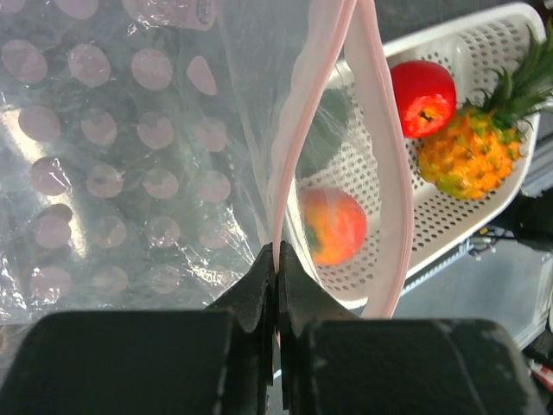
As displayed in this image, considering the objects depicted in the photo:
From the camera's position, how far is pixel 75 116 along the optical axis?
9.94 inches

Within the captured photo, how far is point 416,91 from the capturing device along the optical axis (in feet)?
1.09

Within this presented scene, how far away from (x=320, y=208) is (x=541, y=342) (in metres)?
0.99

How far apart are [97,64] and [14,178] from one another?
0.339ft

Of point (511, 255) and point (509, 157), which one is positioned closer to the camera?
point (509, 157)

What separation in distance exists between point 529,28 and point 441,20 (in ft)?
0.30

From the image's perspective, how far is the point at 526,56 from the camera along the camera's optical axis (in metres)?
0.35

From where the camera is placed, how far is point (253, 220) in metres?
0.34

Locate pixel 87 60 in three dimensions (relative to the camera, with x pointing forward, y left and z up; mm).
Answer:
(246, 142, 109)

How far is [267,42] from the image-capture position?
292 mm

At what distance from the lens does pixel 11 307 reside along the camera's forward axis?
26.4cm

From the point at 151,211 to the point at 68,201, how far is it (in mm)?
63

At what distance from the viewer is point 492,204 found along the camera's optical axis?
43.5cm

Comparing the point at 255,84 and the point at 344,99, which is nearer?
the point at 255,84

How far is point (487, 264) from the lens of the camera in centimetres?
65.3

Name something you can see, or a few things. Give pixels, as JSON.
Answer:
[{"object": "pinkish-red zipper", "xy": [380, 173]}]

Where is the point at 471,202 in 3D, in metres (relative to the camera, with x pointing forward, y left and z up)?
(0.442, -0.249, 0.008)

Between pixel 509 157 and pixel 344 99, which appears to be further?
pixel 509 157
